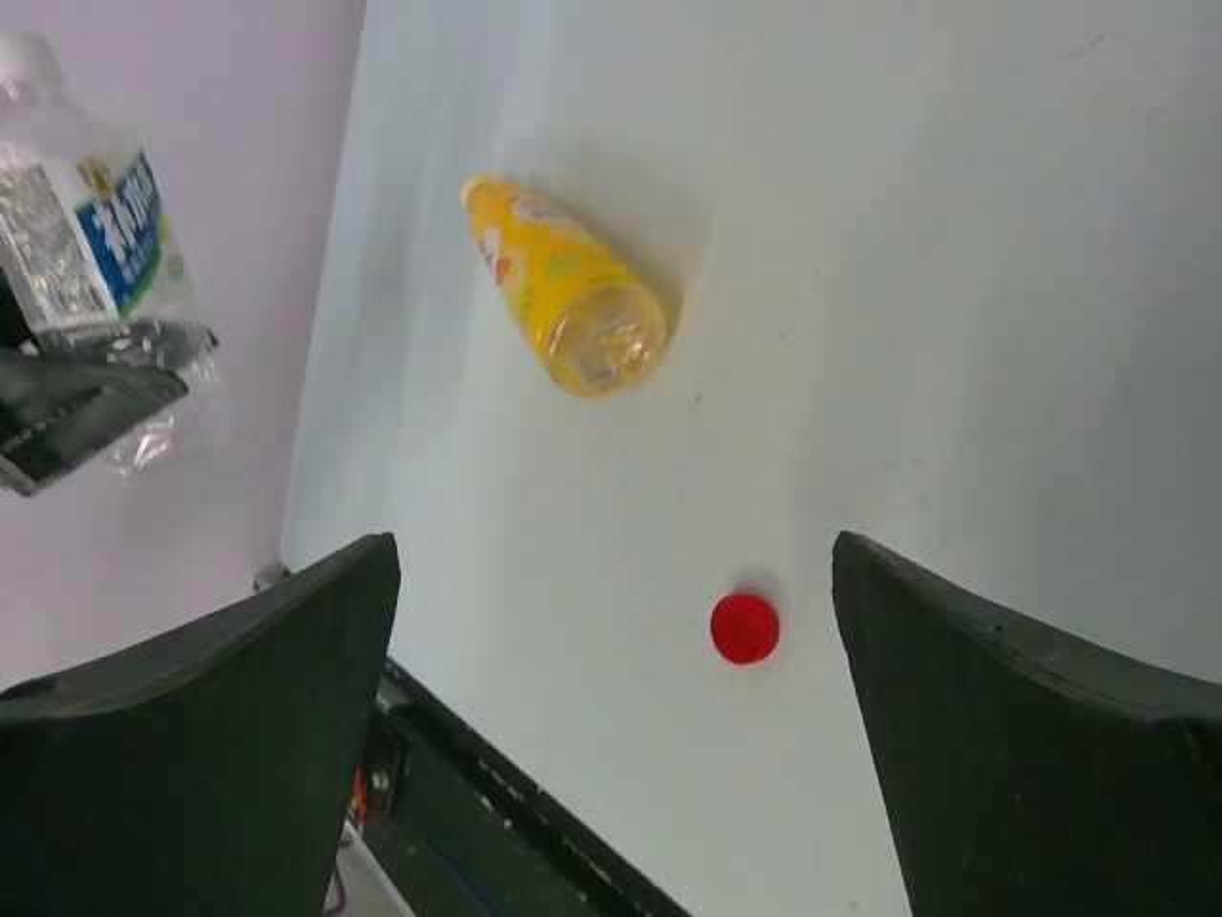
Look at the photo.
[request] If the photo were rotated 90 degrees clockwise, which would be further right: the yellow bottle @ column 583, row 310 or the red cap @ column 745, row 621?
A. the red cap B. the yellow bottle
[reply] B
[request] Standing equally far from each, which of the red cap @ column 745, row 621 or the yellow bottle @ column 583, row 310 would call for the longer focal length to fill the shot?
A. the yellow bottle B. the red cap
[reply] B
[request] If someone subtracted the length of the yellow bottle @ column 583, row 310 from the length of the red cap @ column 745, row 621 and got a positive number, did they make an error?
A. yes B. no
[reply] A
